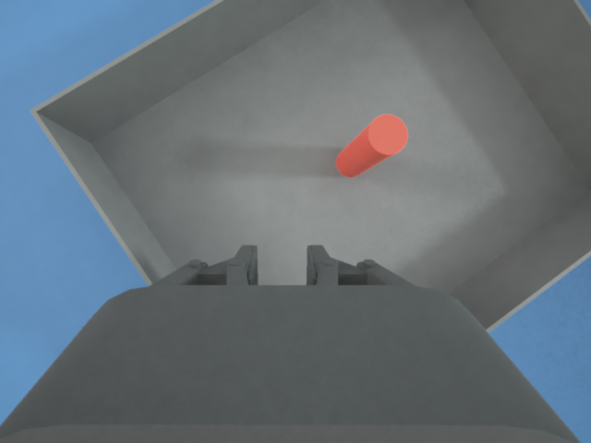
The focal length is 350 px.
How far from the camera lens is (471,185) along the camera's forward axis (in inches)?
10.52

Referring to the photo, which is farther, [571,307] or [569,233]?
[571,307]

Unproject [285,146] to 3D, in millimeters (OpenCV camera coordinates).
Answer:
(-7, -55, 251)

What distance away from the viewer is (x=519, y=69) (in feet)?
0.882

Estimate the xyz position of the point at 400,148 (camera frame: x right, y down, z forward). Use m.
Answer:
(0.055, -0.039, 0.187)

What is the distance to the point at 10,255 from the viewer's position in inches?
8.94

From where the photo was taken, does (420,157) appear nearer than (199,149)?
No

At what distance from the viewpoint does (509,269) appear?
0.242 meters

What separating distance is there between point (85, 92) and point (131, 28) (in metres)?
0.092

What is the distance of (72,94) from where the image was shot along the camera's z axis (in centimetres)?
17.9

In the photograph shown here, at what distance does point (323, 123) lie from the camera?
255mm

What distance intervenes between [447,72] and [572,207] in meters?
0.138

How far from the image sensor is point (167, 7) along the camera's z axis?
9.76 inches

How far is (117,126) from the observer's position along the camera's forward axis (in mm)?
236

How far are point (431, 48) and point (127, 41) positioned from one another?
225 millimetres

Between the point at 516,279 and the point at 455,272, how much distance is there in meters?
0.042
